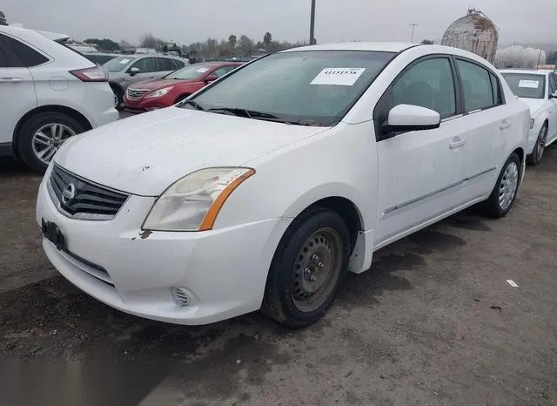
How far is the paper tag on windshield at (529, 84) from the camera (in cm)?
817.2
